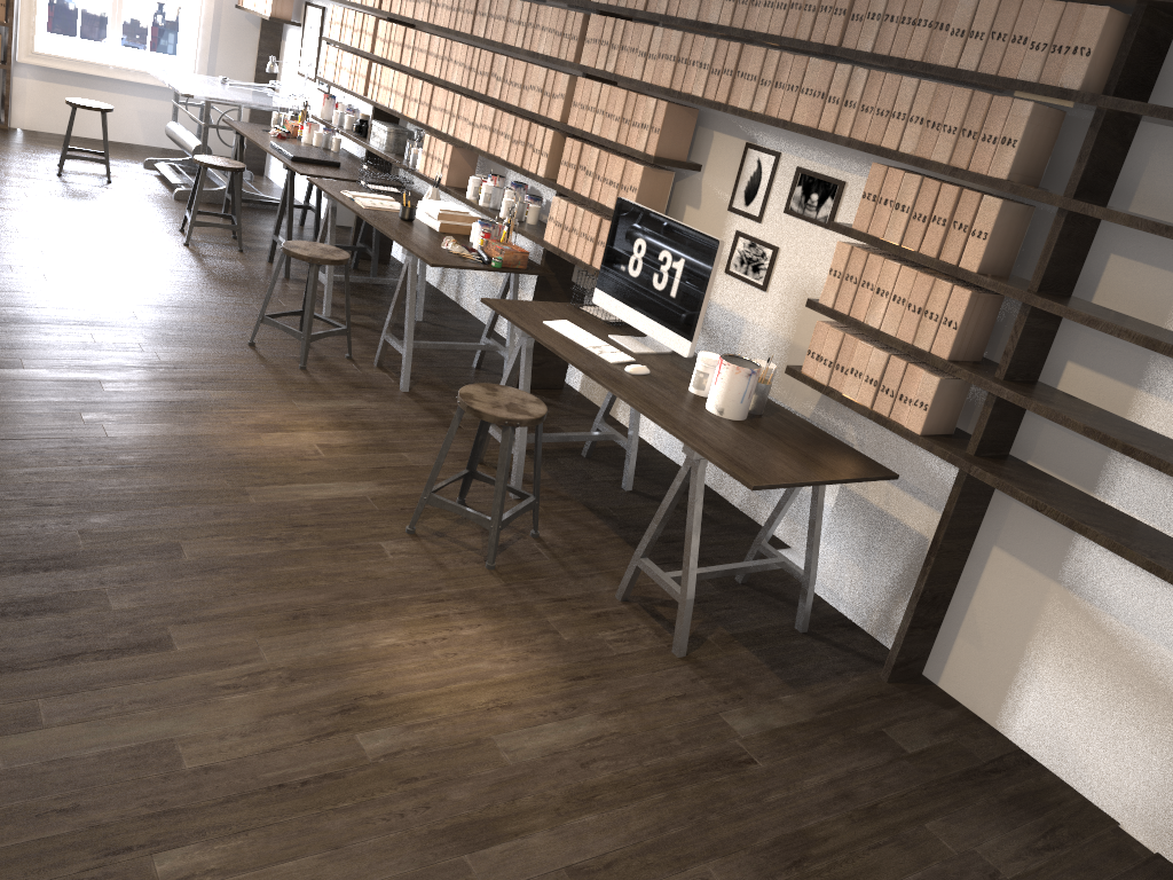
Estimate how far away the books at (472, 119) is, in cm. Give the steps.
Edges: (477, 101), (464, 141)
True span ≈ 23.4 cm
Span in pixels = √((477 - 464)² + (141 - 101)²) = 42 px
Focal length ≈ 1010 px
Depth = focal length × true span / span in pixels = 1010 × 23.4 / 42 = 562.7 cm
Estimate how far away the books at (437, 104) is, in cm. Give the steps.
Edges: (444, 88), (430, 126)
True span ≈ 23.9 cm
Span in pixels = √((444 - 430)² + (126 - 88)²) = 40 px
Depth = focal length × true span / span in pixels = 1010 × 23.9 / 40 = 603.5 cm
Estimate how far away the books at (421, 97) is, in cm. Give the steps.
Edges: (424, 81), (416, 119)
True span ≈ 23.6 cm
Span in pixels = √((424 - 416)² + (119 - 81)²) = 39 px
Depth = focal length × true span / span in pixels = 1010 × 23.6 / 39 = 611.2 cm
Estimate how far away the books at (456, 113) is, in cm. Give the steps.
Edges: (464, 96), (453, 136)
True span ≈ 23.0 cm
Span in pixels = √((464 - 453)² + (136 - 96)²) = 41 px
Depth = focal length × true span / span in pixels = 1010 × 23.0 / 41 = 566.6 cm
